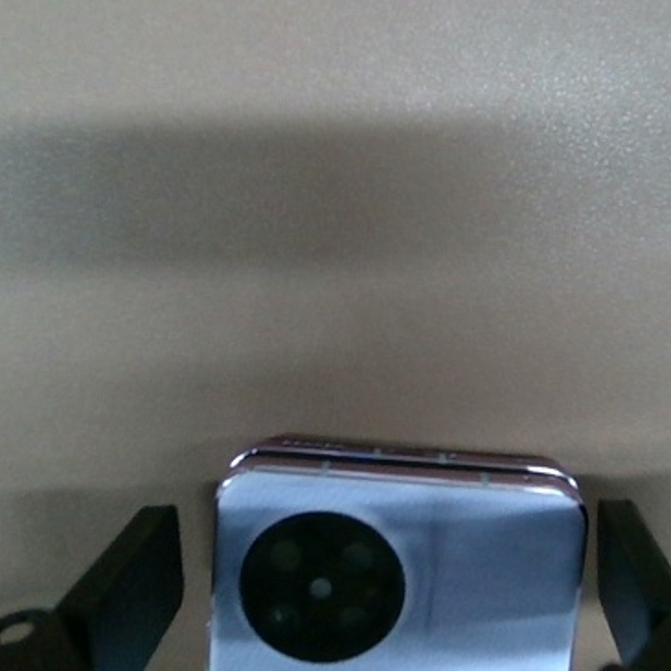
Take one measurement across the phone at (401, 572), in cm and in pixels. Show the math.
Real span ~ 7.4 cm
Edge pixels: (213, 562), (580, 583)
Span in pixels = sqrt((580 - 213)**2 + (583 - 562)**2) = 368 px
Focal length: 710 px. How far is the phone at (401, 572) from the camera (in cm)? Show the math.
Depth = focal length * real span / span in pixels = 710 * 7.4 / 368 = 14.3 cm
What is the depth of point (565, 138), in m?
0.143
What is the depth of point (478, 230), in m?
0.145
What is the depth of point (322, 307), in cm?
14.7
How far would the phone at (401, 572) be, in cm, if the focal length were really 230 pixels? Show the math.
Depth = focal length * real span / span in pixels = 230 * 7.4 / 368 = 4.6 cm
